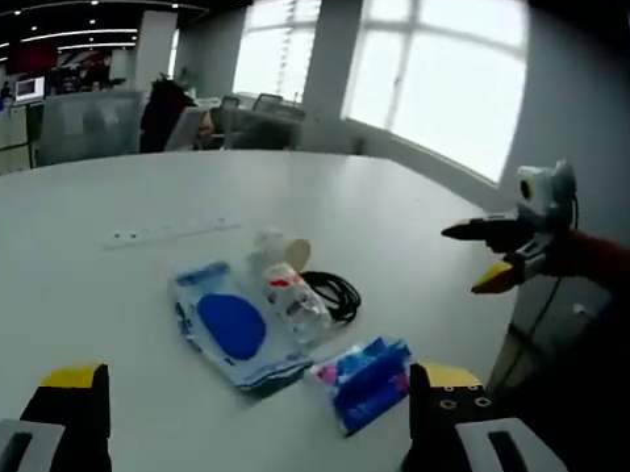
the surface at (x=94, y=97) distance from lens: 76.5 cm
nearer of the surface at (x=233, y=391) and the surface at (x=437, y=322): The surface at (x=233, y=391)
the surface at (x=138, y=367) vs the surface at (x=187, y=4) farther: The surface at (x=187, y=4)
